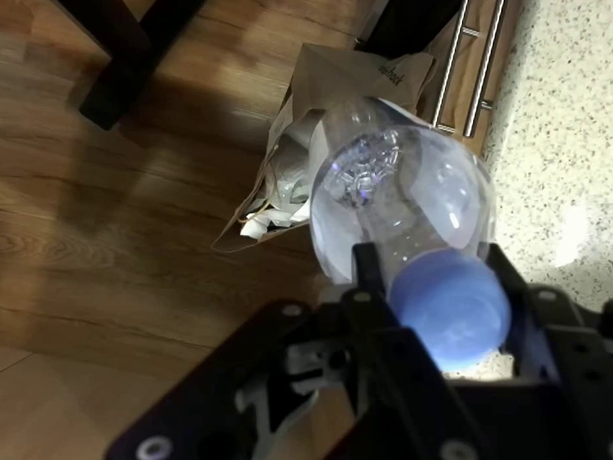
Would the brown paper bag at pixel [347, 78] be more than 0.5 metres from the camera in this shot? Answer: yes
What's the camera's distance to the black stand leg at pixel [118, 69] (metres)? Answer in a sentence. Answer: The z-distance from the camera to the black stand leg at pixel [118, 69] is 1.093 metres.
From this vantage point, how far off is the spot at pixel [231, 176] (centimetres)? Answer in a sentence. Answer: From where the picture was taken, the spot at pixel [231, 176] is about 121.5 centimetres away.
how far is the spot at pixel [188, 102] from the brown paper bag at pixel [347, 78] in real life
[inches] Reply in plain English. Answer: Straight-line distance, the brown paper bag at pixel [347, 78] to the spot at pixel [188, 102]: 20.8 inches.
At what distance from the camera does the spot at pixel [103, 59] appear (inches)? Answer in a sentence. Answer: From the viewpoint of this photo, the spot at pixel [103, 59] is 46.7 inches away.
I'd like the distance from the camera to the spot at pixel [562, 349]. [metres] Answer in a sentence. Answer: In this image, the depth of the spot at pixel [562, 349] is roughly 0.092 metres.
